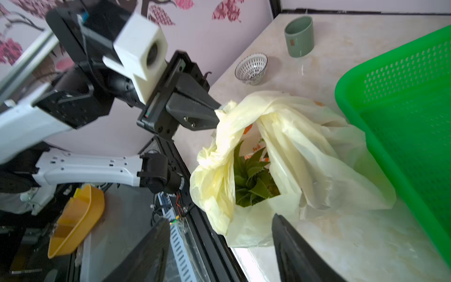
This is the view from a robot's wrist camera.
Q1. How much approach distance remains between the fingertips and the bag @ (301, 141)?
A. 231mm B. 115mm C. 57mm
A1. C

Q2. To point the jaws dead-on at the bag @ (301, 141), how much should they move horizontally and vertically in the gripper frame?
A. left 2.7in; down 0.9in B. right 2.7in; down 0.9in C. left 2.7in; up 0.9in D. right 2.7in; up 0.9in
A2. D

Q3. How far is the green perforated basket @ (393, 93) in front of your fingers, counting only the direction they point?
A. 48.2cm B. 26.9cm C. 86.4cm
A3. B

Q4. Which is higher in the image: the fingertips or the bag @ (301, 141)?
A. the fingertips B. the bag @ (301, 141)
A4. B

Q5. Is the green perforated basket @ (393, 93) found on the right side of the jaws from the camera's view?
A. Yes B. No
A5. A

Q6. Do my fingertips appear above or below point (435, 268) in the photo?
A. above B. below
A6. A

